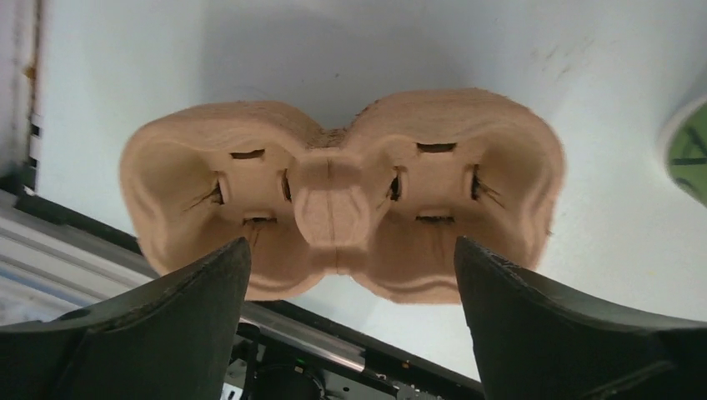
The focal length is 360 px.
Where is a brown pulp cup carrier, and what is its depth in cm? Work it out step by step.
Pixel: (352, 200)
Endpoints: (127, 204), (557, 193)
Span in pixels = sqrt((557 - 127)^2 + (204 - 193)^2) = 430 px
Actual span ≈ 19.5 cm
Depth = focal length * actual span / span in pixels = 360 * 19.5 / 430 = 16.3 cm
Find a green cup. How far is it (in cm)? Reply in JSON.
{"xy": [684, 137], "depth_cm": 20.5}
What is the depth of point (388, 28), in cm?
21.0
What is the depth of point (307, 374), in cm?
32.1
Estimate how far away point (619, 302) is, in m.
0.28
